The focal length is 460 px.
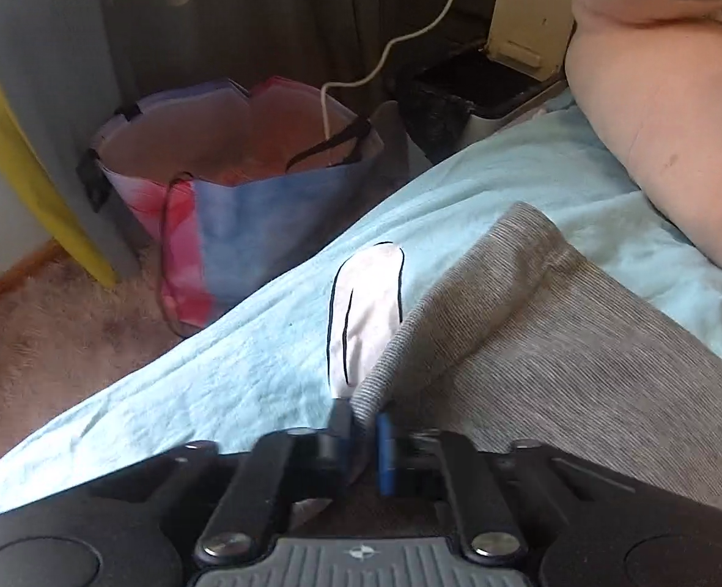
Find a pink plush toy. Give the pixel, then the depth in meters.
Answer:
(692,121), 0.191 meters

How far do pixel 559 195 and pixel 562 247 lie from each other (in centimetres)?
6.2

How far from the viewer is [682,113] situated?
0.643ft

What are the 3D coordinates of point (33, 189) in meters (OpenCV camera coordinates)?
(-0.511, -0.166, 0.564)

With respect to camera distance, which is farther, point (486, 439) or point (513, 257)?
point (513, 257)

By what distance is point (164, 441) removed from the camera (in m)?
0.159

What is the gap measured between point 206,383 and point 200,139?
535 millimetres

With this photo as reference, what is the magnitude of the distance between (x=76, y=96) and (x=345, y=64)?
21.25 inches

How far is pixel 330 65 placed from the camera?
0.852 metres

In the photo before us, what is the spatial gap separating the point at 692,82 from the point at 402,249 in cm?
19.8

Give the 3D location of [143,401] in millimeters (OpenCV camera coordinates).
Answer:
(-94, 46, 178)

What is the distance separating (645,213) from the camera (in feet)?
0.712

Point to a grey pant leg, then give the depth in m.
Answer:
[570, 366], 0.153 m

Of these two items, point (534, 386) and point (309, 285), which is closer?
point (534, 386)

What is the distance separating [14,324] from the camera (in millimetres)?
717

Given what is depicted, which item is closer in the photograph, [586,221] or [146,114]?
[586,221]

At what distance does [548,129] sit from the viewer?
0.285 metres

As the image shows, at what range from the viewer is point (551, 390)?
0.490ft

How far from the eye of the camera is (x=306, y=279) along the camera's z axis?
0.214 metres
